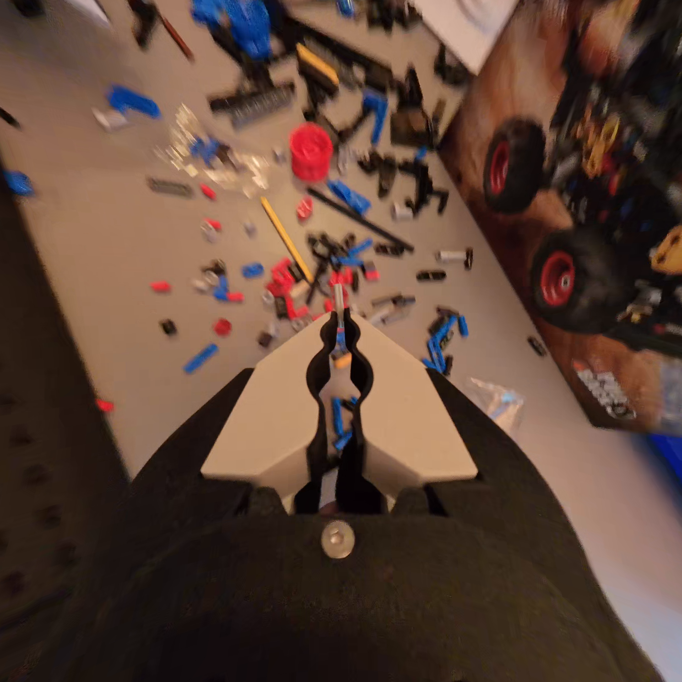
farther object (point (x=291, y=425) | point (x=504, y=212)): Point (x=504, y=212).
nearest to cam (point (x=466, y=46)|point (x=664, y=41)): Point (x=664, y=41).
point (x=291, y=425) → point (x=626, y=608) length: 291 mm.
point (x=626, y=608) distance to camera: 197 mm.
3D distance between point (x=504, y=212) and point (x=664, y=41): 100 mm.
point (x=350, y=421) distance from viewpoint: 194 mm.
point (x=653, y=599) depth from viewpoint: 201 mm.
